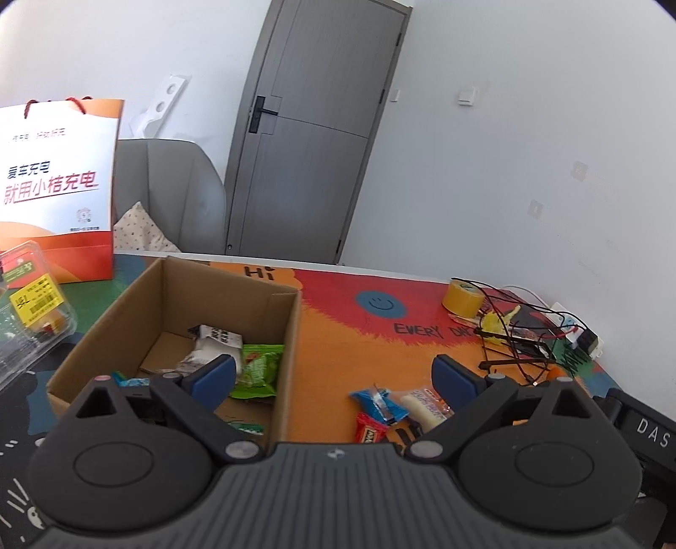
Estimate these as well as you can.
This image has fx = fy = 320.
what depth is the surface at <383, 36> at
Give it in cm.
About 152.7 cm.

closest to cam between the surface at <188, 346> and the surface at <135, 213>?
The surface at <188, 346>.

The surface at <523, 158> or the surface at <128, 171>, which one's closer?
The surface at <128, 171>.

